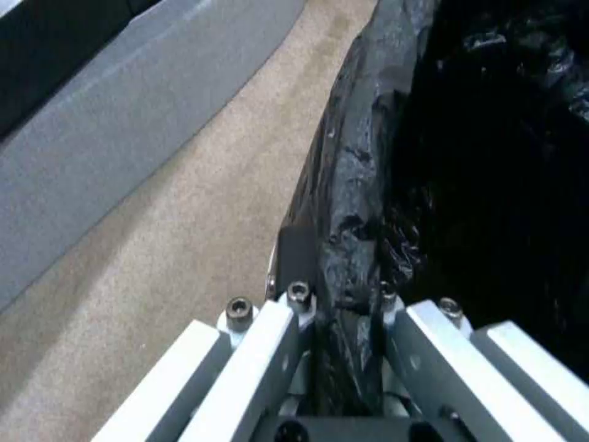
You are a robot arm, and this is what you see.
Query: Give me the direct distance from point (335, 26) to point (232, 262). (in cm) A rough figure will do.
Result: 55
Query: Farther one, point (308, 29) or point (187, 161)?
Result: point (308, 29)
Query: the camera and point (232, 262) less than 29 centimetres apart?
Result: No
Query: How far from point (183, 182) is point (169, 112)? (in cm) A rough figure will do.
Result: 9
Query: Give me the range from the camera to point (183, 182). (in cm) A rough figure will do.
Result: 55
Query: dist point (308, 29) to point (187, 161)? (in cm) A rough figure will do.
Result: 42
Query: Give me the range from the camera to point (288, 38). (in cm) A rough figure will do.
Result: 74
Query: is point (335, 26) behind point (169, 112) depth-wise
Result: Yes
